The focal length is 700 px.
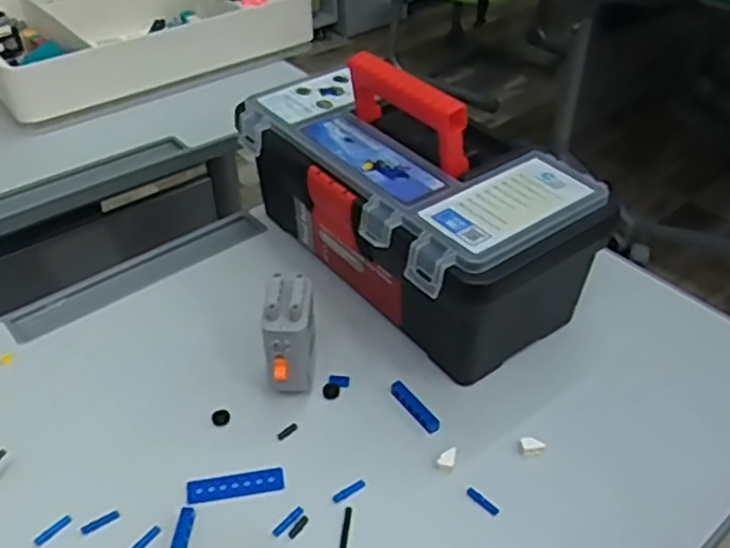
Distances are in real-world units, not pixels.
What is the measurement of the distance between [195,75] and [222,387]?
0.568 m

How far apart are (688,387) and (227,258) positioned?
0.406m

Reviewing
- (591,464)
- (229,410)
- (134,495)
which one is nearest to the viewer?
(134,495)

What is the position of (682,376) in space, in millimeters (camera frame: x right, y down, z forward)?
(256, 83, 568)

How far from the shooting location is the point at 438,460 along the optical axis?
48.3 centimetres

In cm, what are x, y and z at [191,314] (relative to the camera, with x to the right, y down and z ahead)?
(-14.8, 3.5, 60.2)

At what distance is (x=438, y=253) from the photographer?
0.468m

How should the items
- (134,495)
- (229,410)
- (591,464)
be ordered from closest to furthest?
(134,495)
(229,410)
(591,464)

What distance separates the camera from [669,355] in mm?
572

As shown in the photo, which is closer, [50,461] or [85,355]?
[50,461]

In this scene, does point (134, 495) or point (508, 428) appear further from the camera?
point (508, 428)

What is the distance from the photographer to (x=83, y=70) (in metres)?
0.855

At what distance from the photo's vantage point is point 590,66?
162.9 centimetres

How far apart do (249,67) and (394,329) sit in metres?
0.568

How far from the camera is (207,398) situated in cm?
53.1

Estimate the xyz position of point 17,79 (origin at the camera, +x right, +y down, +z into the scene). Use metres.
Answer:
(-0.399, -0.224, 0.809)

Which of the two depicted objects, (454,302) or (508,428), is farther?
(508,428)

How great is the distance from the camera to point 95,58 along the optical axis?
0.862 m

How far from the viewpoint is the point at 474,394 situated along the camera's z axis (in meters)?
0.597

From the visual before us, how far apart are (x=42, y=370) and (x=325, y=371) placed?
0.223 metres

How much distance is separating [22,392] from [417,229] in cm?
32.5

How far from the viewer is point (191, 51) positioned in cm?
94.4

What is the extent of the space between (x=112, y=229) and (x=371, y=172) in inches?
53.32
